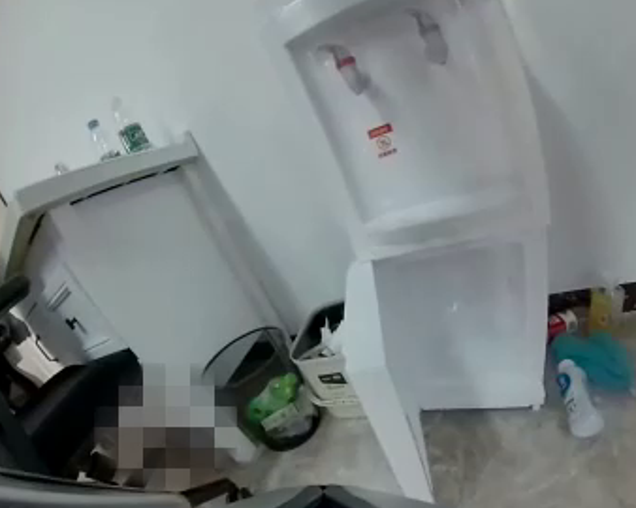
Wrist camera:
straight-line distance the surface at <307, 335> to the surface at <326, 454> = 0.30 metres.
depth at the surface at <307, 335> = 0.69 metres.
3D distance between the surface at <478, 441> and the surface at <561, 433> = 0.16 metres.
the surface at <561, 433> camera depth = 0.34 metres.
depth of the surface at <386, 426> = 0.24 metres.
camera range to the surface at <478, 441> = 0.41 metres.
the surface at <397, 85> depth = 0.37 metres.
